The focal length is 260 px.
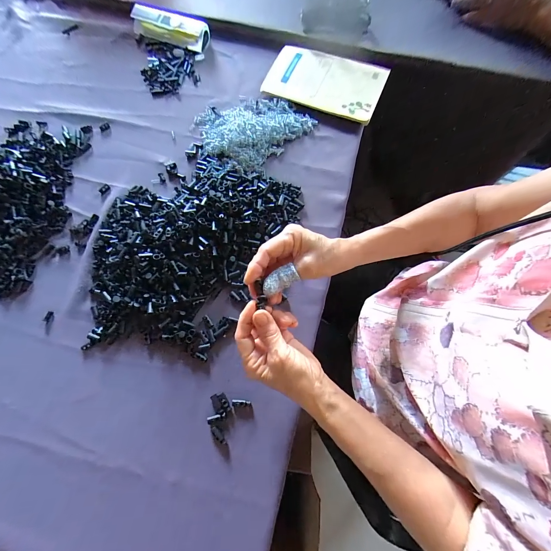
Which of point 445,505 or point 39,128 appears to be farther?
point 39,128

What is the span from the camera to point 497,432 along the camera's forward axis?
0.615 feet

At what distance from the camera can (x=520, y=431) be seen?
174 millimetres

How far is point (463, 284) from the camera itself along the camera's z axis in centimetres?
28.8

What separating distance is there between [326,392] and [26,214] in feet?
1.693

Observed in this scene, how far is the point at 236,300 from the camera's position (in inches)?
14.92

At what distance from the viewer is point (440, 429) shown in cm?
25.9

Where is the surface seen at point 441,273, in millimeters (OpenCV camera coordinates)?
(196, -3, 307)

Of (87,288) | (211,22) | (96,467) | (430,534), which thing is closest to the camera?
(430,534)

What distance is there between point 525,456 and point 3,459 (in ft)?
1.816

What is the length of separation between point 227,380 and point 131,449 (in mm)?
148

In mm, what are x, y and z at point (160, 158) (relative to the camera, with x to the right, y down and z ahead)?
(-201, -206, 458)

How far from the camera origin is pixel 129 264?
0.370 metres

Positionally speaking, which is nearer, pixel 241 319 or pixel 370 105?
pixel 241 319

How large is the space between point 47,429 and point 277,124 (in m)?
0.572

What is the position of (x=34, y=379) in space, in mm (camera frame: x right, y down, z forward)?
(-337, 145, 366)

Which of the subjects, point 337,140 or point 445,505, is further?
point 337,140

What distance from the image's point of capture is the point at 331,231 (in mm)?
413

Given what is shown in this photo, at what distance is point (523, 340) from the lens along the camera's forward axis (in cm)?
19.8

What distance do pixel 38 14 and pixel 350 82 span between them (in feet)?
2.320

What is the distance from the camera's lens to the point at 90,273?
0.393 metres

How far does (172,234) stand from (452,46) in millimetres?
654

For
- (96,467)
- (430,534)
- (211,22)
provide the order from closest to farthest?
(430,534), (96,467), (211,22)
